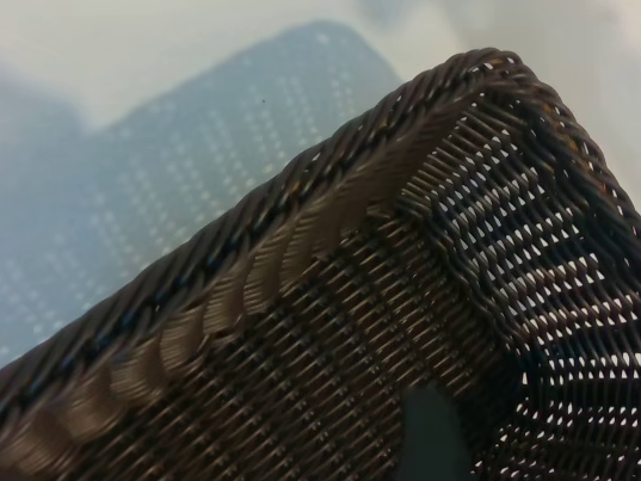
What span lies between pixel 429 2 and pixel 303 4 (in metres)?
0.060

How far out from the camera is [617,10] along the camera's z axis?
1.031 ft

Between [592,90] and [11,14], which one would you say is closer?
[11,14]

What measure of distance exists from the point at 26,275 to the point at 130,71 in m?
0.080

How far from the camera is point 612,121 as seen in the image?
0.314 metres

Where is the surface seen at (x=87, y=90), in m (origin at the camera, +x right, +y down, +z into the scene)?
(-0.082, -0.053, 0.216)

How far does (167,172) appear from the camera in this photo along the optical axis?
22.7 centimetres

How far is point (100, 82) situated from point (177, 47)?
0.031m

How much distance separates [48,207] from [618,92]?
273 mm

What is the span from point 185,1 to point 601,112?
20.9 cm

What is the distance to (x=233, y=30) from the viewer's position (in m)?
0.236

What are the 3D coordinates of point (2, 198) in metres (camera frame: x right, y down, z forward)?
(-0.107, -0.014, 0.207)

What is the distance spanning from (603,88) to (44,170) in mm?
261

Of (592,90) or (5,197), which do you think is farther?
(592,90)

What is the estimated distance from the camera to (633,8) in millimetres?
318

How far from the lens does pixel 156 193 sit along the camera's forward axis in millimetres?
225

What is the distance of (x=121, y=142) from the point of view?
0.221 metres

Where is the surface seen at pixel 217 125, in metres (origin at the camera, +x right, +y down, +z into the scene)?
(-0.039, -0.044, 0.234)

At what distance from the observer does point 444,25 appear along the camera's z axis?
0.896ft

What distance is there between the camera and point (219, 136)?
23.4 centimetres
